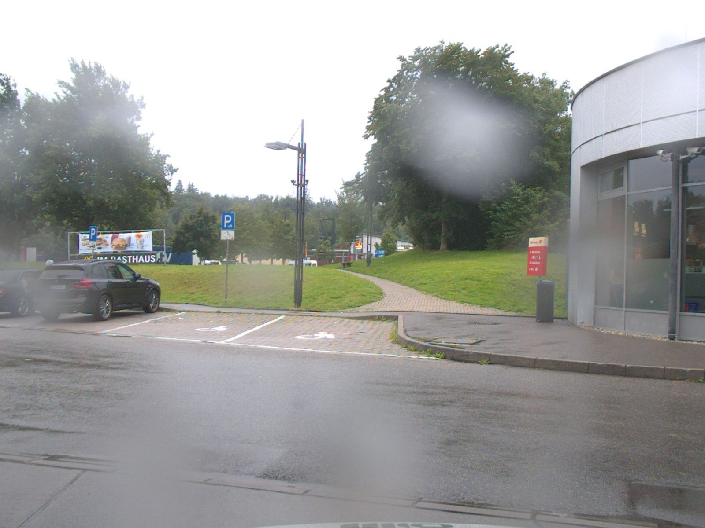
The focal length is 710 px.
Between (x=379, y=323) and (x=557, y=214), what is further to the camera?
(x=557, y=214)

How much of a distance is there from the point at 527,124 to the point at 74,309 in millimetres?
30201

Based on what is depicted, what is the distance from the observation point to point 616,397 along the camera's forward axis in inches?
329

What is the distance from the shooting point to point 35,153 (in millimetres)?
52982

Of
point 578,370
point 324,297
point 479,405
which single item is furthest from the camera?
point 324,297

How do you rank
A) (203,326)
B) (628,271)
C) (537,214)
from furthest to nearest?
(537,214), (203,326), (628,271)

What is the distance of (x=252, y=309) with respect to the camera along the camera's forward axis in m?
23.6

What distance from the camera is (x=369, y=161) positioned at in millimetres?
44688

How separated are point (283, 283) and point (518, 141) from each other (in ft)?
77.2

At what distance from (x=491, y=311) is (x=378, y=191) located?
26766mm

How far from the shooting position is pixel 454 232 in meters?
50.1

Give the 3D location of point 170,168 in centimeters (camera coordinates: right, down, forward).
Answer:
(-1386, -694, 5426)

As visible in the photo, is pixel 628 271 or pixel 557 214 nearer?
pixel 628 271

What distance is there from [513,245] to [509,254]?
8.57 ft

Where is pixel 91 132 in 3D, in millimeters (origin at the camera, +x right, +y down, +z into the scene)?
(-18340, -8794, 50127)

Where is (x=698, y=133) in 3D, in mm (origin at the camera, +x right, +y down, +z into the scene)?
(6491, -2329, 13262)

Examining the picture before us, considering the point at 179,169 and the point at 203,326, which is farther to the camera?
the point at 179,169

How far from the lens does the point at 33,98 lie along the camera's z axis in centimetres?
4854

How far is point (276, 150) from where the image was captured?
2227 centimetres

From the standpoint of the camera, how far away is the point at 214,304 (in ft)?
82.3

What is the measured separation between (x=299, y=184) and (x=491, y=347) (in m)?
12.6

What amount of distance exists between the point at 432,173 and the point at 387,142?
11.7 ft

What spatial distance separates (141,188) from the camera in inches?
2078
